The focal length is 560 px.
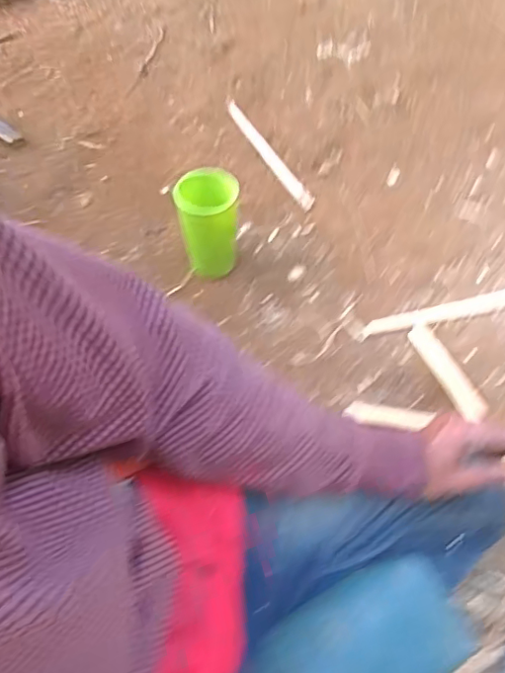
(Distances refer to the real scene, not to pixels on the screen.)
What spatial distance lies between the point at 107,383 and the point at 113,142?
729mm

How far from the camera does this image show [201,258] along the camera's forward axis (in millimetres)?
760

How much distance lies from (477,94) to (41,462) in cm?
83.6

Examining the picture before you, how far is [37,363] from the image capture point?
27.4 centimetres

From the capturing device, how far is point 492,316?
2.318ft

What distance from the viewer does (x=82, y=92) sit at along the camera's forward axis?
3.325 ft

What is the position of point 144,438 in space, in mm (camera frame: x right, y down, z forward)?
(-67, 67, 384)

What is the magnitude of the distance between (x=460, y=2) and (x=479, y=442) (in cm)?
84.0

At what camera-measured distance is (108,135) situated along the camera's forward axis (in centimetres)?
94.9

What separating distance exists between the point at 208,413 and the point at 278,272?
1.438 feet

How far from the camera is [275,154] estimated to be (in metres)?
0.89

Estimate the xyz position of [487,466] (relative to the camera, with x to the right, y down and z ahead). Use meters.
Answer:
(0.201, 0.111, 0.453)

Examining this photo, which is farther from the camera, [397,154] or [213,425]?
[397,154]

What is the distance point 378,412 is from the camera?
2.229 feet

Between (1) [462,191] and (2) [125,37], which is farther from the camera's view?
(2) [125,37]

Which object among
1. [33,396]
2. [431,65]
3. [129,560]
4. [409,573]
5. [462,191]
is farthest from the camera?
[431,65]

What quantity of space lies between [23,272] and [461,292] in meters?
0.60

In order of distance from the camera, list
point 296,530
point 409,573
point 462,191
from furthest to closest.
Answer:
point 462,191, point 409,573, point 296,530

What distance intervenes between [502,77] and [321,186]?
0.35 m

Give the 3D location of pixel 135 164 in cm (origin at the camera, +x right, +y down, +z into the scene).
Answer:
(-17.5, -27.0, 92.4)

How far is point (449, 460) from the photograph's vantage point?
17.90 inches

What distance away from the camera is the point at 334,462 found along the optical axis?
444 millimetres

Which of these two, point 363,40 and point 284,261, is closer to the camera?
point 284,261
